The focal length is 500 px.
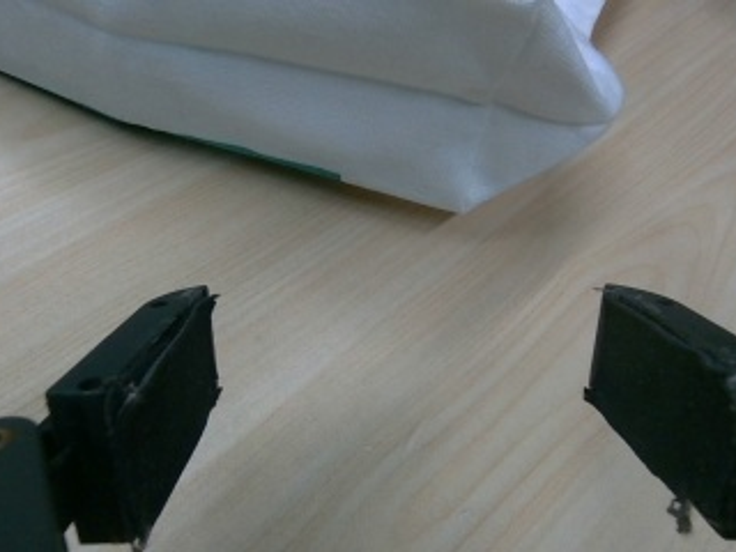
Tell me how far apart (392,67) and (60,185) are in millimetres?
112

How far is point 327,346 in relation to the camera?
0.143m

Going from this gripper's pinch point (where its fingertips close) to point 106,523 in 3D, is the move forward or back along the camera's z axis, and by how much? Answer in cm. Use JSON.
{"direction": "back", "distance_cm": 5.0}

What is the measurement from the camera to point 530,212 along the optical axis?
18.2cm

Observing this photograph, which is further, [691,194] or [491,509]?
[691,194]

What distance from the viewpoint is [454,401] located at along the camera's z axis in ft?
0.455

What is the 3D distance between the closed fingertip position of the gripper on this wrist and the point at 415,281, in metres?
0.045

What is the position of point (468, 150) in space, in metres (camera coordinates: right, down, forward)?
(0.030, -0.038, 0.150)

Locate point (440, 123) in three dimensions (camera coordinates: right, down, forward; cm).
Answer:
(2.1, -4.5, 14.6)

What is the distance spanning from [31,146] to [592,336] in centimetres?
19.5

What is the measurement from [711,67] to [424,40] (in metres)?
0.210

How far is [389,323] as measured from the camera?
149 mm

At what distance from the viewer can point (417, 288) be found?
0.157 meters

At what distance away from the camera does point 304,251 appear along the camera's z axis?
6.26 inches

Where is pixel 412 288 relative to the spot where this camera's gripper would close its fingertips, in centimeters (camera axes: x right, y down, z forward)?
(0.5, -0.4, 4.4)

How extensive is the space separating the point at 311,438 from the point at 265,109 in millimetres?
98

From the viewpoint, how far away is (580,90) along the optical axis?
5.26 inches

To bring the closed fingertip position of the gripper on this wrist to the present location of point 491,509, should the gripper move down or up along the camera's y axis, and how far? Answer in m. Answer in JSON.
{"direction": "down", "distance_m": 0.051}

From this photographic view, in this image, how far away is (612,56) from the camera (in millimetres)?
247

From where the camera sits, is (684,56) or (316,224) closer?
(316,224)

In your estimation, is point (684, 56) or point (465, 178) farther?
point (684, 56)

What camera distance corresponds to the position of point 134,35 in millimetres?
149

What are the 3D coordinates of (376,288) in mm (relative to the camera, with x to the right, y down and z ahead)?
(3, 4, 155)

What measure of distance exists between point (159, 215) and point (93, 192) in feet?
0.077

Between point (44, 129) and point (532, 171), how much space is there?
0.164 metres
